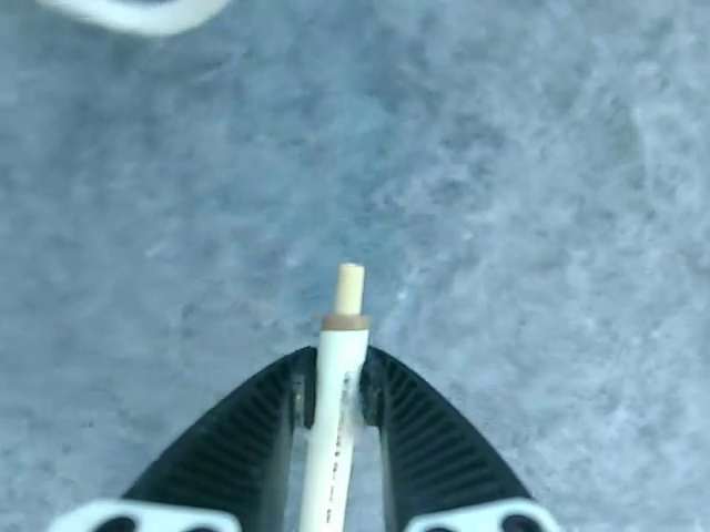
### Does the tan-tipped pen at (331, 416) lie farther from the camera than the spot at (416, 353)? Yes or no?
no

